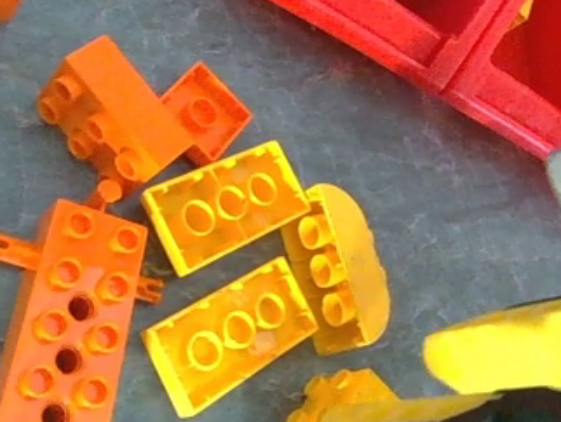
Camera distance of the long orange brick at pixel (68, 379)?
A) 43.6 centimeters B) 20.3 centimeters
B) 20.3 centimeters

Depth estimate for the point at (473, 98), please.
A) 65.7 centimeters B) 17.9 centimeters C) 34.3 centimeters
C) 34.3 centimeters

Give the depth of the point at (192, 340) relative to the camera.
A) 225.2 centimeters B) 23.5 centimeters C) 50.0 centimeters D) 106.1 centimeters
B) 23.5 centimeters

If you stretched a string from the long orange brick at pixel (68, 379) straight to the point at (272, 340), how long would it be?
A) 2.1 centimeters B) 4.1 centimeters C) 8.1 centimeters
C) 8.1 centimeters

